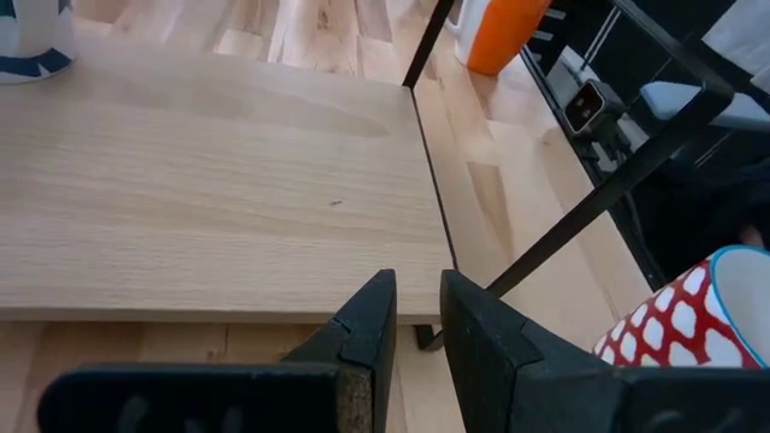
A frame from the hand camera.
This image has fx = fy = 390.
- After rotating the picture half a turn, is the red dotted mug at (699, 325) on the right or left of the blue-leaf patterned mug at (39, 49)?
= left
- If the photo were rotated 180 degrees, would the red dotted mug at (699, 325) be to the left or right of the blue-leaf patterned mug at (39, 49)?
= left
